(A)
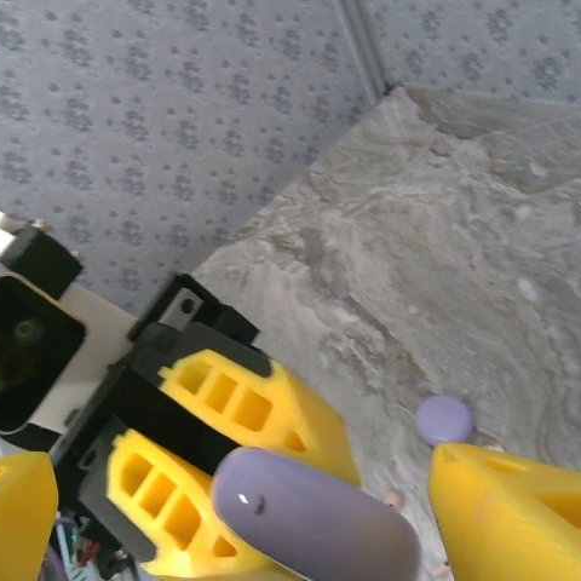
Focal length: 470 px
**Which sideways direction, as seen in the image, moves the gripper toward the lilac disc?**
Right

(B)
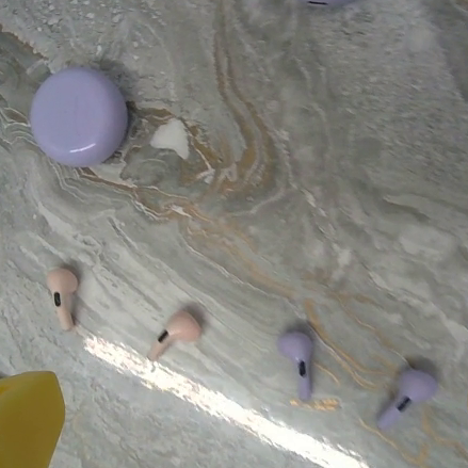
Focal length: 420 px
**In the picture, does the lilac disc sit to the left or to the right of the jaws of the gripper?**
Left

